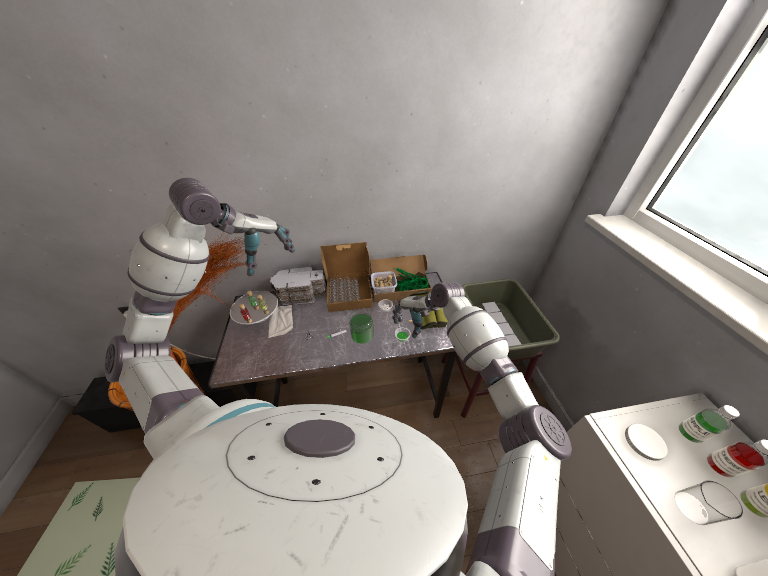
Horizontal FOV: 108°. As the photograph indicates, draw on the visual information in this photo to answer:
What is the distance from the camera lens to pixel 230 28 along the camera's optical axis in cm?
77.2

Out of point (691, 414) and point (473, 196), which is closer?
point (691, 414)

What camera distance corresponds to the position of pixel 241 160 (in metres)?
0.99

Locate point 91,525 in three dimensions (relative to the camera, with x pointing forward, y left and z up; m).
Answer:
(1.318, 1.364, -1.107)

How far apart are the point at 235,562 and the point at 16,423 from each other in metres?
2.34

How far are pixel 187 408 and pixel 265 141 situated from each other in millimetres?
853

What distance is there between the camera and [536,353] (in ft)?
4.30

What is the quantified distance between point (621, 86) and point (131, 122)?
167.3 centimetres

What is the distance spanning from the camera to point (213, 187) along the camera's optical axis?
103.9 centimetres

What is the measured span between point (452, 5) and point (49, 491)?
2.70 metres

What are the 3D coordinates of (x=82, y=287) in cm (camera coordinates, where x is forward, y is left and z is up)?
(122.5, 130.8, 0.2)

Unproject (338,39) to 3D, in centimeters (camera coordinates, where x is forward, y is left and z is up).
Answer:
(82.3, 13.2, 72.4)

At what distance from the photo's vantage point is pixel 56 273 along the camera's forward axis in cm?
116.3

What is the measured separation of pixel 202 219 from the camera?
632 millimetres

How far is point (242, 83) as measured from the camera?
0.85m

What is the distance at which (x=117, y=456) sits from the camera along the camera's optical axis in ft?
5.03

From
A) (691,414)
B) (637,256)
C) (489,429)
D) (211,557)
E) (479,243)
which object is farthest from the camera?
(489,429)

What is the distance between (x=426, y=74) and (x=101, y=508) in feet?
7.72

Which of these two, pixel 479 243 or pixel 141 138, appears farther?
pixel 479 243

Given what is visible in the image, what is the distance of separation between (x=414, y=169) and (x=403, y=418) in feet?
4.42

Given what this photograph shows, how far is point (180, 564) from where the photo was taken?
0.14 meters

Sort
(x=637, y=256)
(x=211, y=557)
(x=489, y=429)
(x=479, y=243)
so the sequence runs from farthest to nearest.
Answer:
(x=489, y=429), (x=479, y=243), (x=637, y=256), (x=211, y=557)
